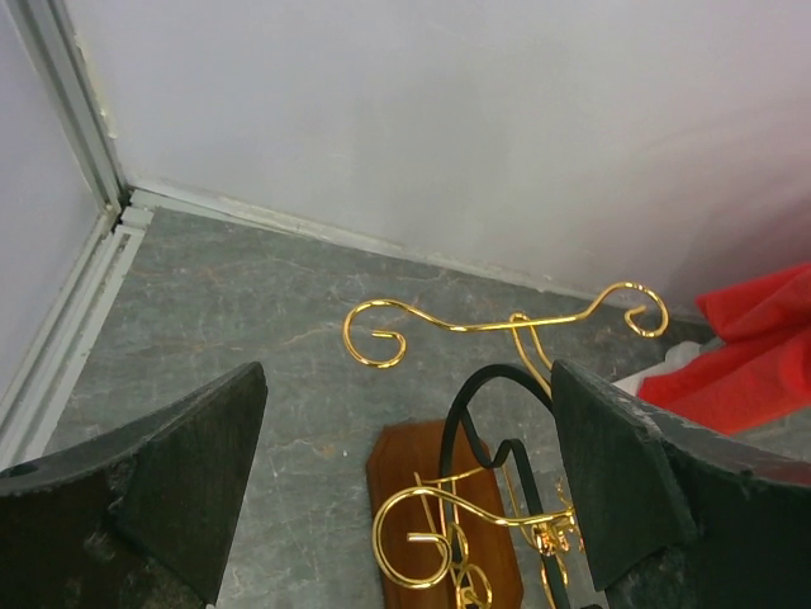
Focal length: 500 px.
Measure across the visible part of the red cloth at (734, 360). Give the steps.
Actual span ≈ 14.7 cm
Opposite edges: (713, 291), (754, 425)
Span in the image = √((754 − 713)² + (425 − 291)²) = 140 px
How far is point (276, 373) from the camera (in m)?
0.55
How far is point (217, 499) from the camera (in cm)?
11.1
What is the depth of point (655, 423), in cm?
9.3
